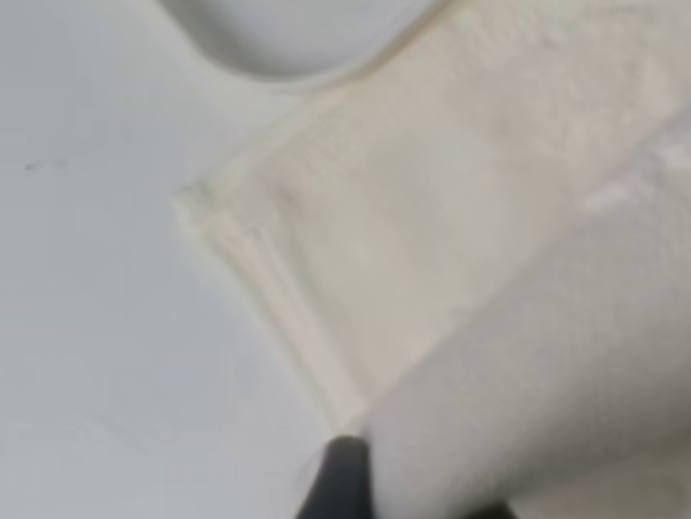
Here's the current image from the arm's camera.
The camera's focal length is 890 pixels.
the surface at <68, 258> depth:
0.233 m
the surface at <56, 481> depth estimate:
0.220 m
depth reading for the surface at <285, 38>:
0.226 m
closer to camera (the surface at <122, 41> vs the surface at <321, 366>):
The surface at <321, 366>
